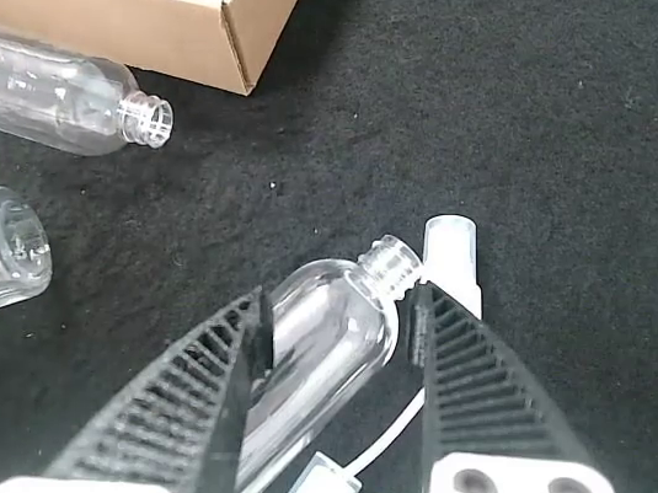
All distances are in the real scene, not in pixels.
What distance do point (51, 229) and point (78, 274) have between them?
23 millimetres

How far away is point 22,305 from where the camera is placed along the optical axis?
0.667 feet

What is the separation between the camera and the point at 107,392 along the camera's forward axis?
0.621 feet

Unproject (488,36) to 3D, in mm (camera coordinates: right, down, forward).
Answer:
(65, -86, 225)

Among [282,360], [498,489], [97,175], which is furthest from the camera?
[97,175]

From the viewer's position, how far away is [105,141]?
0.666ft

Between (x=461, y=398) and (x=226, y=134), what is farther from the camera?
(x=226, y=134)

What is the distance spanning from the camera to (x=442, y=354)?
0.116m

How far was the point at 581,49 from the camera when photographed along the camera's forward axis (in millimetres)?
219

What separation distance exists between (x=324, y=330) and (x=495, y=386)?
2.41 inches

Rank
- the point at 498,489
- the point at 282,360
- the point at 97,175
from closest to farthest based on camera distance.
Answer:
the point at 498,489 < the point at 282,360 < the point at 97,175

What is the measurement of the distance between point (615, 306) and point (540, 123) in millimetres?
73

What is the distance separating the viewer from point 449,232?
18.4 cm

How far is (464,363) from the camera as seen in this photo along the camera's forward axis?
0.369ft

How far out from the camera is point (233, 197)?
0.211 m

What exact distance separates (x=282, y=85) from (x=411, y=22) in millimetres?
61

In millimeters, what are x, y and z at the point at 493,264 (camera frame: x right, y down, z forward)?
(57, 6, 191)

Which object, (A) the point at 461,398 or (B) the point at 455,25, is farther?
(B) the point at 455,25

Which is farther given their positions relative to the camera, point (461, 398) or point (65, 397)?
point (65, 397)

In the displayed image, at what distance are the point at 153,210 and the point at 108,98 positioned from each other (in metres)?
0.043

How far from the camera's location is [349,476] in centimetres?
16.5

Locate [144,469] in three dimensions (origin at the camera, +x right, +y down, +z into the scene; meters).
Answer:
(-0.030, 0.036, 0.091)
